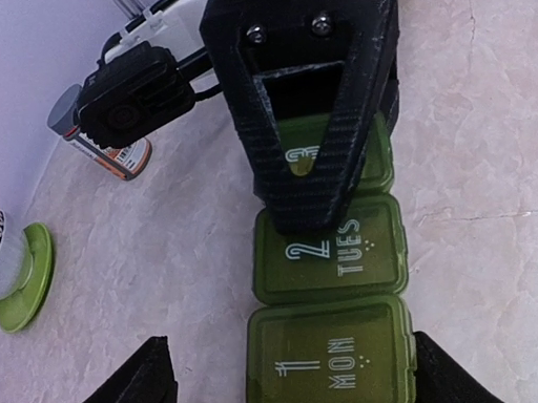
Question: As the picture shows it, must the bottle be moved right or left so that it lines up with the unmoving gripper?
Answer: right

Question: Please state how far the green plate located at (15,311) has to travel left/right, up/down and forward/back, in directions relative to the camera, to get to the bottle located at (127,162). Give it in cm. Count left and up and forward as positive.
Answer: (-17.6, +18.5, +0.1)

